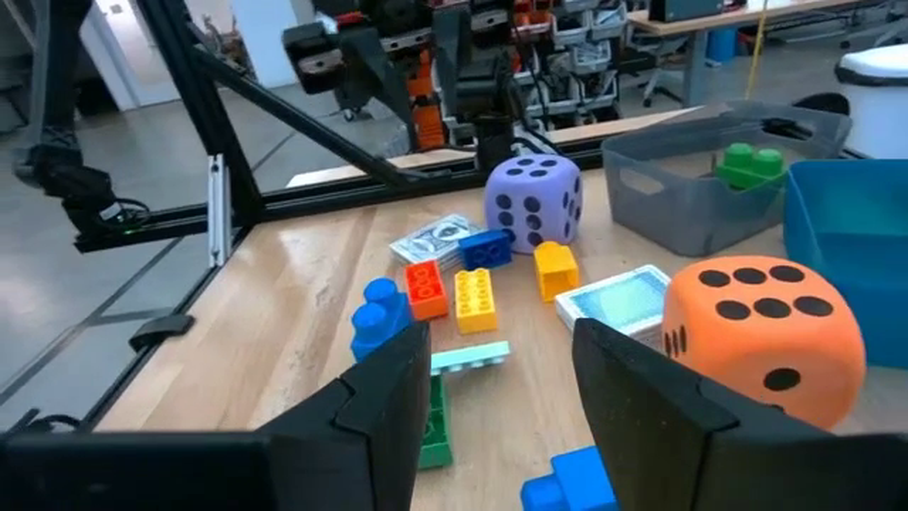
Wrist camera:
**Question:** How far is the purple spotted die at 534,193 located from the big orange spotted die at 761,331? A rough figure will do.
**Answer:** 24 cm

